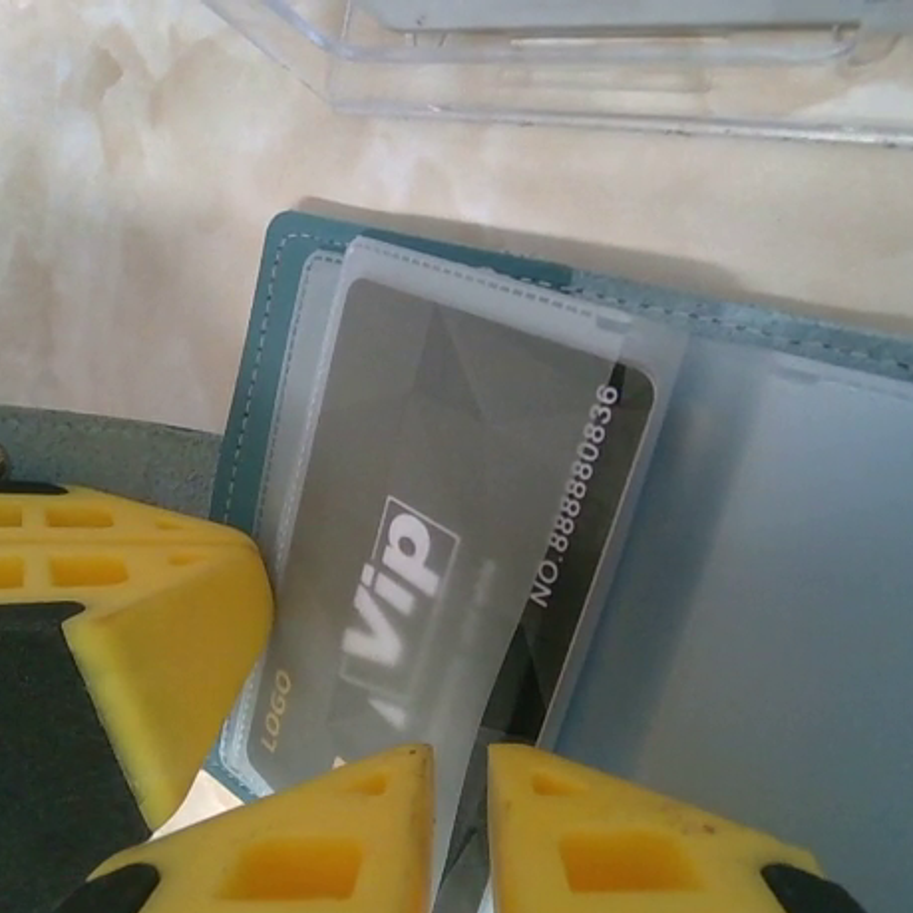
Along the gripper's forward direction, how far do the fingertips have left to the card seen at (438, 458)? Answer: 2.9 cm
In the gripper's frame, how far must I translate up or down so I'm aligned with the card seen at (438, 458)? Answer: 2.9 cm up
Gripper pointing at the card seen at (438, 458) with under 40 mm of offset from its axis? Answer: yes
